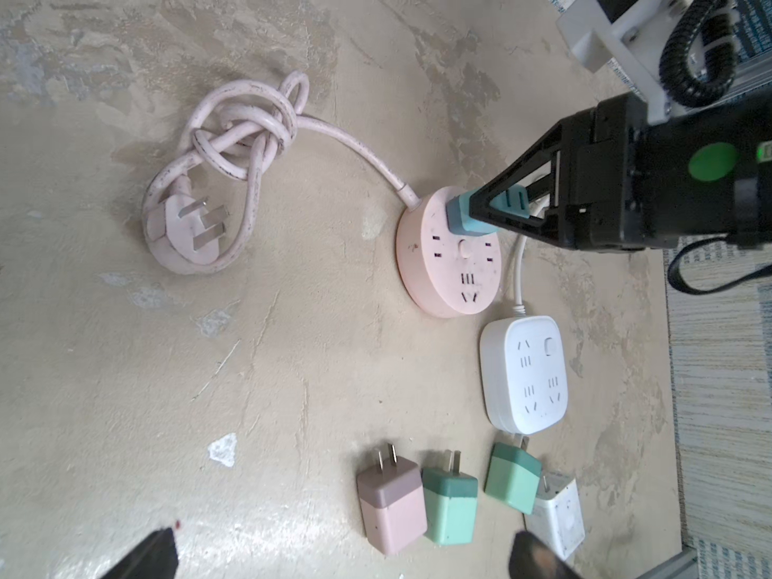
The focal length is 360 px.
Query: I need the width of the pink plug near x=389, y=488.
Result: Looks like 44 mm.
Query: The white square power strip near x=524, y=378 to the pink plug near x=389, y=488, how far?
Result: The distance is about 166 mm.
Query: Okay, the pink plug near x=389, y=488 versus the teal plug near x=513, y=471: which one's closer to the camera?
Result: It's the pink plug.
